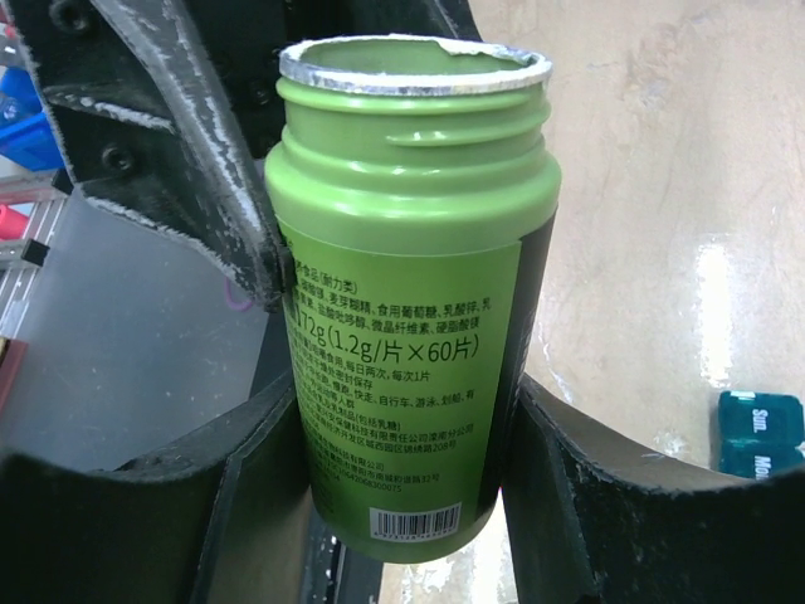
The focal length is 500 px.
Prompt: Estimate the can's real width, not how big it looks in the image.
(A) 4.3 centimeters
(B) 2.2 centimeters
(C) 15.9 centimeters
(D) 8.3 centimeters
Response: (A) 4.3 centimeters

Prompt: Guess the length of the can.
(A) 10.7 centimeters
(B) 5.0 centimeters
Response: (A) 10.7 centimeters

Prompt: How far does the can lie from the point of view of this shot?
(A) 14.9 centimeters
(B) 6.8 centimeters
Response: (B) 6.8 centimeters

